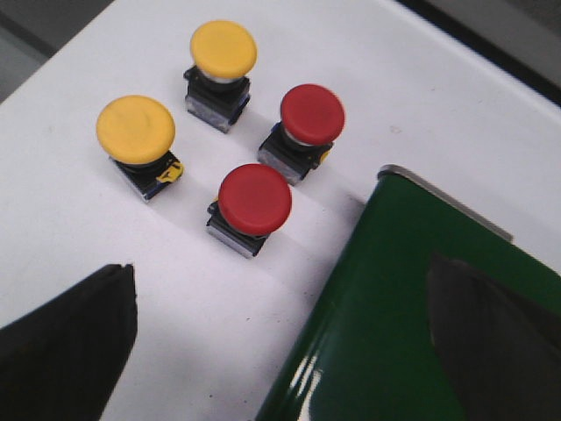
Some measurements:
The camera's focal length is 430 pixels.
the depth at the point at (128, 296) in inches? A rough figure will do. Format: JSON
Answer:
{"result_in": 4}
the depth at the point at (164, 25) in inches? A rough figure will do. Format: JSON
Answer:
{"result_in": 13}
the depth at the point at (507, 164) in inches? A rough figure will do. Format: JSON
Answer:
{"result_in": 14}
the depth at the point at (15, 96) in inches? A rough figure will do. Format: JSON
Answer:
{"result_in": 11}
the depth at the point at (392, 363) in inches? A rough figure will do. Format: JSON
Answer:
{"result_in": 8}
